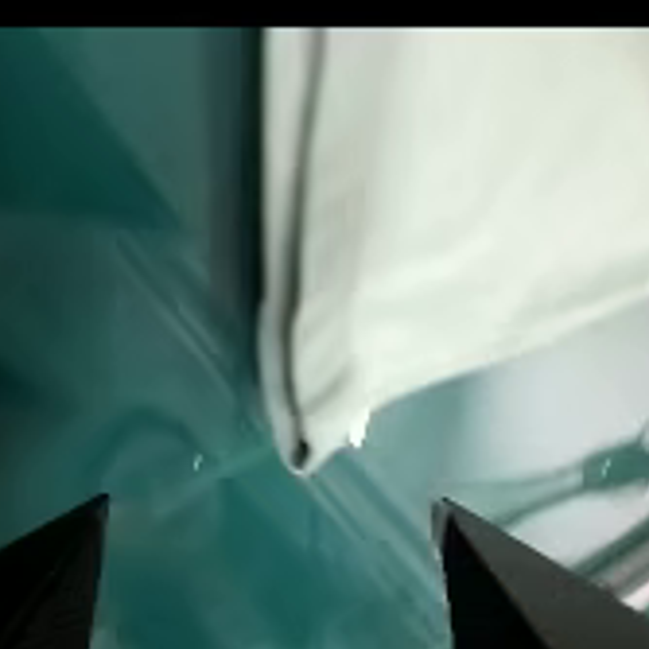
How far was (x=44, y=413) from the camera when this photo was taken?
0.181m

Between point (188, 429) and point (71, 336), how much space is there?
4.5cm

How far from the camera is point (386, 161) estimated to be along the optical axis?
0.632 feet

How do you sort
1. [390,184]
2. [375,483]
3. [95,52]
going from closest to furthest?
1. [95,52]
2. [390,184]
3. [375,483]

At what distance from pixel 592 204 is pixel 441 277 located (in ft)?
0.164

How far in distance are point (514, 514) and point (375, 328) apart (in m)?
0.153

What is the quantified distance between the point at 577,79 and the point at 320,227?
6.9 cm

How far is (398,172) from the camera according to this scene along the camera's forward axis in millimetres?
197

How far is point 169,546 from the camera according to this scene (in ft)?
0.763

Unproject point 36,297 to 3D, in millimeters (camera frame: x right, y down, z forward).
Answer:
(-51, -5, 163)

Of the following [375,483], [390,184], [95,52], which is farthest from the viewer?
[375,483]

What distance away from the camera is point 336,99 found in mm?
174

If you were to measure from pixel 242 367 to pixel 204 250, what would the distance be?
1.46 inches

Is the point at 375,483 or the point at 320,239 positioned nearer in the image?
the point at 320,239

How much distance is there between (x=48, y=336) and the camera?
17.0 cm

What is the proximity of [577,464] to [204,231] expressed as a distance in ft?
0.723

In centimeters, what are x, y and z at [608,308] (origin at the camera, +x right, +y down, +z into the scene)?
(8.5, -0.5, 28.7)

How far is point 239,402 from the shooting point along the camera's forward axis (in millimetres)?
215

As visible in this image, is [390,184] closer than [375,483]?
Yes

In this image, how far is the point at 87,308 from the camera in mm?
172

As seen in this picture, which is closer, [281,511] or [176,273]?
[176,273]

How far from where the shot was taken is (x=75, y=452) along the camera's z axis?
0.193 metres

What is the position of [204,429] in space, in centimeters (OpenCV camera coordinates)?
(-2.8, 2.4, 21.3)
